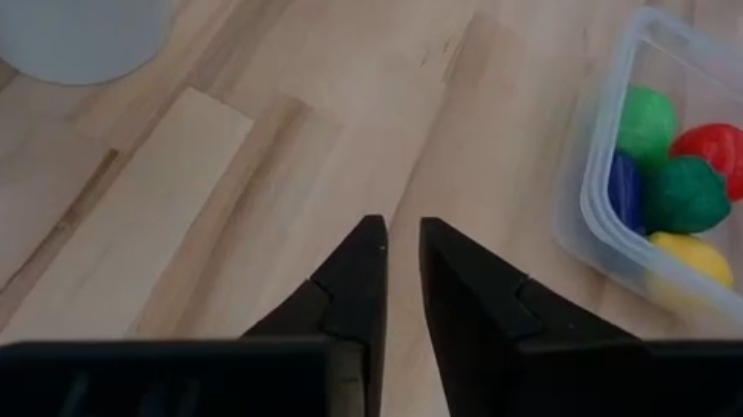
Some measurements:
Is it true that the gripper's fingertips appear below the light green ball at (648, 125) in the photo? Yes.
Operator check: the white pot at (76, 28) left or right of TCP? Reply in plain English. Aligning the TCP with the white pot at (76, 28) requires a shift to the left.
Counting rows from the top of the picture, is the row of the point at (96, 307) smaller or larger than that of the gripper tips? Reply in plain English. The row number is larger for the point at (96, 307).
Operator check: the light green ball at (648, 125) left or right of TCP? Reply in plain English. Aligning the TCP with the light green ball at (648, 125) requires a shift to the right.
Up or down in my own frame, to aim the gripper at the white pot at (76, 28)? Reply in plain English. In gripper coordinates, the vertical direction toward the white pot at (76, 28) is up.
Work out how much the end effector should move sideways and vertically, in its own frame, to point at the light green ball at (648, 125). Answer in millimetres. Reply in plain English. Aligning the claw with the light green ball at (648, 125) in the gripper frame takes 166 millimetres to the right and 28 millimetres down.
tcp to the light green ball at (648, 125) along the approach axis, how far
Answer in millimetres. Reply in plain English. To be level with the light green ball at (648, 125), the gripper must still advance 196 millimetres.
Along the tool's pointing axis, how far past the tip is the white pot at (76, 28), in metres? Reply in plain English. The forward distance from the fingertips along the tool axis to the white pot at (76, 28) is 0.125 metres.
